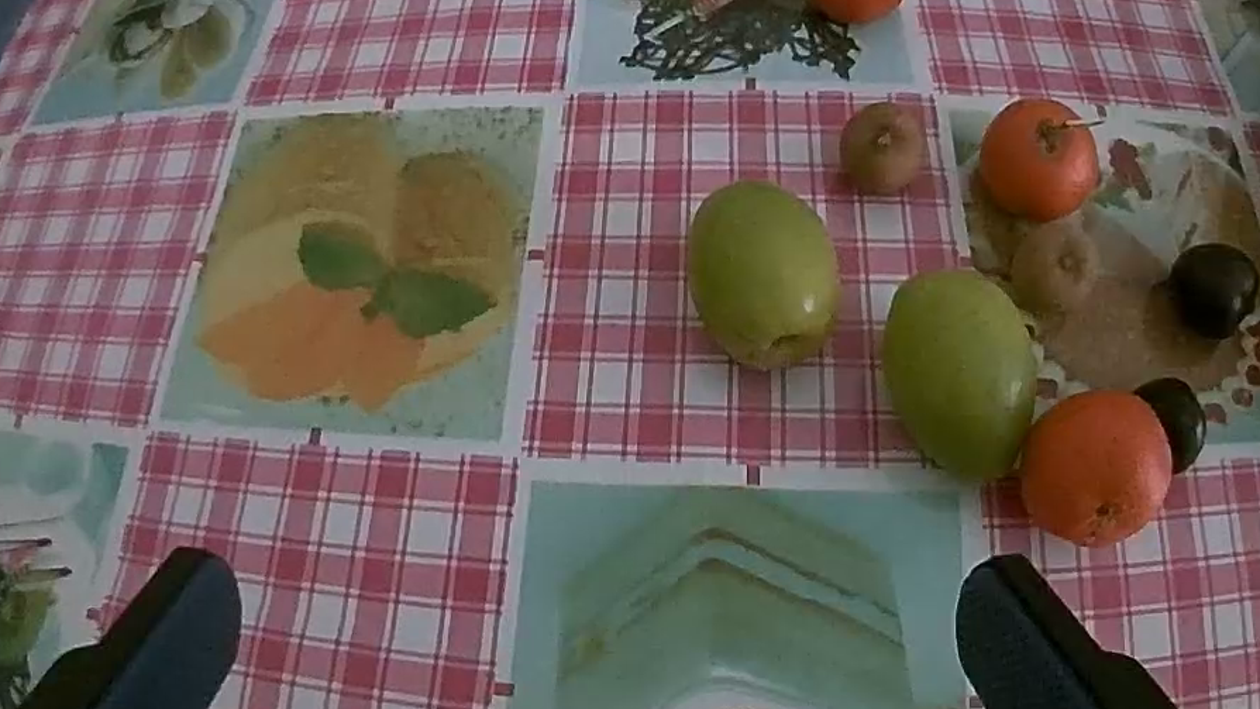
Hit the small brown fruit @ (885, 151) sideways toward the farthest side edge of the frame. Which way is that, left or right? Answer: Left
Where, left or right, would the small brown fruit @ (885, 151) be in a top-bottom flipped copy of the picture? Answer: Right
